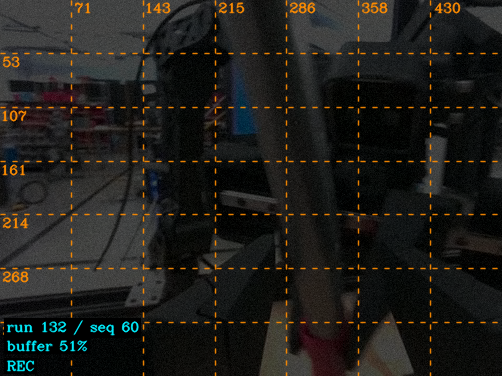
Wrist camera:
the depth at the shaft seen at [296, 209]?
roughly 9.0 centimeters
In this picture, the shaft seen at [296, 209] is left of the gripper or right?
left
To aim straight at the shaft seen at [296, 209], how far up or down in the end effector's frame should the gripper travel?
2.0 centimeters up
